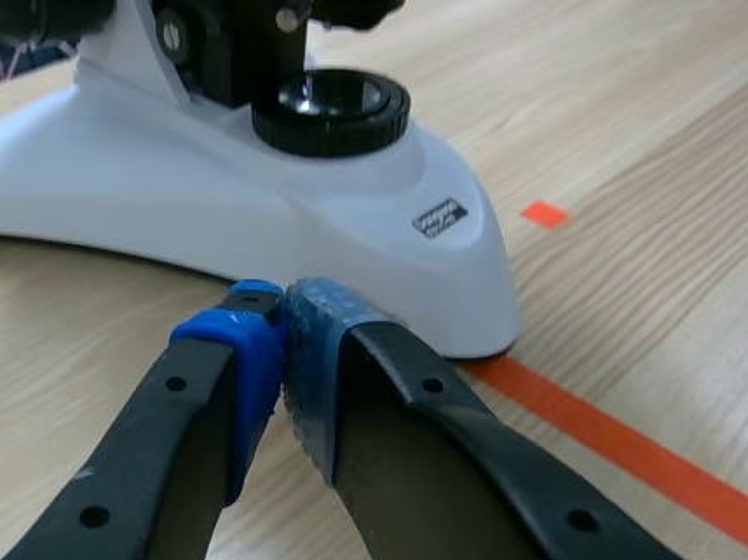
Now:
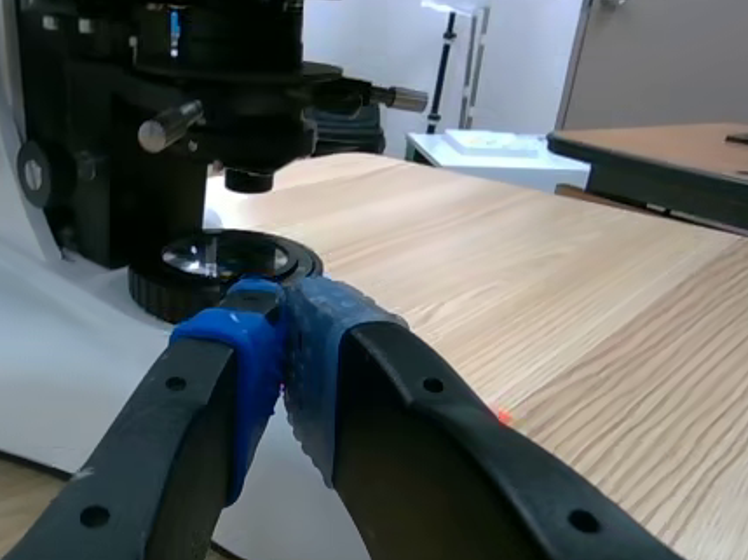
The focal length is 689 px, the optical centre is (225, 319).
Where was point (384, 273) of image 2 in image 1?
[461, 82]
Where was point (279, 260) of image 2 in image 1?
[373, 97]
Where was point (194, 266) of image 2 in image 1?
[305, 106]
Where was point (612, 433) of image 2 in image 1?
[657, 224]
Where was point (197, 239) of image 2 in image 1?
[305, 80]
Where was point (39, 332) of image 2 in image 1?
[182, 165]
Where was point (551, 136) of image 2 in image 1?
out of view
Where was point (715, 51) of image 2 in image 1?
out of view
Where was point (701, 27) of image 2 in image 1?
out of view
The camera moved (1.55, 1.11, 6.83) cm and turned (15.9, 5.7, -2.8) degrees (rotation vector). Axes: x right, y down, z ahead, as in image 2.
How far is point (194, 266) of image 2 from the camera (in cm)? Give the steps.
In image 1: (305, 106)
Lens distortion: small
Without the rotation = (305, 106) rotated by (-15.9, -5.7, 2.8) degrees = (239, 307)
Disparity in x = 239 - 194 = 45 px
Pixels from centre = 239 - 225 = 14 px
Depth = (focal length × move right - pixels from centre × move ahead) / disparity = (689 × 1.55 - 14 × 6.83) / 45 = (1067.95 - 95.62) / 45 = 972.33 / 45 = 21.6 cm
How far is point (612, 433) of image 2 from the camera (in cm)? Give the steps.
In image 1: (657, 224)
Lens distortion: small
Without the rotation = (657, 224) rotated by (-15.9, -5.7, 2.8) degrees = (568, 435)
Disparity in x = 568 - 612 = -44 px
Pixels from centre = 568 - 225 = 343 px
Depth = (focal length × move right - pixels from centre × move ahead) / disparity = (689 × 1.55 - 343 × 6.83) / (-44) = (1067.95 - 2342.69) / (-44) = -1274.74 / (-44) = 29.0 cm
